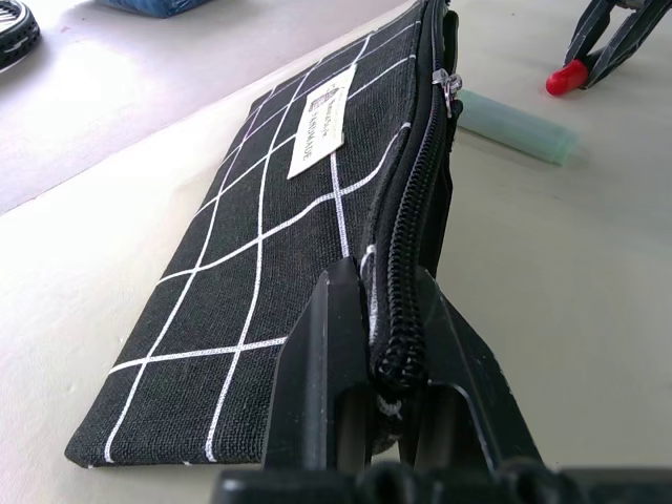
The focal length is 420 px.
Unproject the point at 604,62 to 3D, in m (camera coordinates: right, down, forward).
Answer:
(0.175, -0.125, 0.268)

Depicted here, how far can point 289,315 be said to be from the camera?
0.115 metres

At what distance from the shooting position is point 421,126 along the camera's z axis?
0.351 feet

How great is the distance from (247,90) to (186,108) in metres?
0.044

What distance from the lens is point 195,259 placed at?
167 millimetres

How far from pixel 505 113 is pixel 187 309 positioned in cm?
21.1

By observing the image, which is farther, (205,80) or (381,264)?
(205,80)

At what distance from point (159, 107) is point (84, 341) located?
0.596 feet

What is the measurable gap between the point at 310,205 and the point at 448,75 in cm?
5.8

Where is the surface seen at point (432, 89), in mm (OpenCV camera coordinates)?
(28, -47, 119)

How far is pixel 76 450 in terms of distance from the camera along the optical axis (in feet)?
0.440

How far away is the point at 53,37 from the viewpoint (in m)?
0.366

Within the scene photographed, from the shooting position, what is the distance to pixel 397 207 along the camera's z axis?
0.277 feet

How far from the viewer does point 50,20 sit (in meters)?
0.393

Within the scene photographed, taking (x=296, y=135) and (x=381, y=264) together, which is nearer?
(x=381, y=264)

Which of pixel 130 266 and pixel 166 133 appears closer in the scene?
pixel 130 266

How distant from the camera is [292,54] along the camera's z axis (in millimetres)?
330
